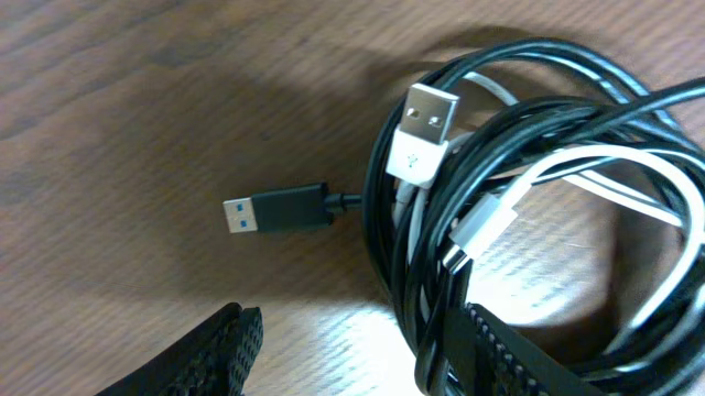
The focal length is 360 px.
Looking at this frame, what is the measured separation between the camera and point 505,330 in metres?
0.078

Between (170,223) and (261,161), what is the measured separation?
43 millimetres

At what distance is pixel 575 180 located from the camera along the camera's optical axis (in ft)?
0.417

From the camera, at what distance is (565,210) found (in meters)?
0.140

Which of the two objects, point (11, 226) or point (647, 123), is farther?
point (11, 226)

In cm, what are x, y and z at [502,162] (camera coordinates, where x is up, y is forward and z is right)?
(1.1, 10.6, 4.4)

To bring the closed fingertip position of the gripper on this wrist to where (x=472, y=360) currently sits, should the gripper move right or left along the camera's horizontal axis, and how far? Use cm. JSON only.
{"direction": "right", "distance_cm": 3.0}

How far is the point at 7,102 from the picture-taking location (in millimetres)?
134

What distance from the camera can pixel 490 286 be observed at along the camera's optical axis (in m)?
0.140

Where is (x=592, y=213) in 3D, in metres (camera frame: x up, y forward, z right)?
(-0.006, 0.141, 0.094)

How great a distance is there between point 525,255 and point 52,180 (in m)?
0.185

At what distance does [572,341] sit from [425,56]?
0.127 meters

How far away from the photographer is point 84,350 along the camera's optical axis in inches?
5.42

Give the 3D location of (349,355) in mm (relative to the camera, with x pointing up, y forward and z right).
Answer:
(-62, 140, -2)

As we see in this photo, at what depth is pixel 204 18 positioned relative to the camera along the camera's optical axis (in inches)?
5.30

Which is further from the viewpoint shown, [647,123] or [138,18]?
[138,18]

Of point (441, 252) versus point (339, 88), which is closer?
point (441, 252)

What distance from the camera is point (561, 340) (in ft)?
0.465

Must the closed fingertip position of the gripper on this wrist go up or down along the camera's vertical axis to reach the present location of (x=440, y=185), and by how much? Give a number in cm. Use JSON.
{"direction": "up", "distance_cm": 3.8}

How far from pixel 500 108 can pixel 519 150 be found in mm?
39

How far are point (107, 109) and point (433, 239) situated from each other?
0.129 metres

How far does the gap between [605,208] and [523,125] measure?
0.066 metres

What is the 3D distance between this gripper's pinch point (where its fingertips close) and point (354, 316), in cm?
4.6

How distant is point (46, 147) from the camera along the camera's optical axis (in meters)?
0.135

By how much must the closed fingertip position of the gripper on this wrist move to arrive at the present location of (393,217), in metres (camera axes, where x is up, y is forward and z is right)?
(0.027, 0.026, 0.014)
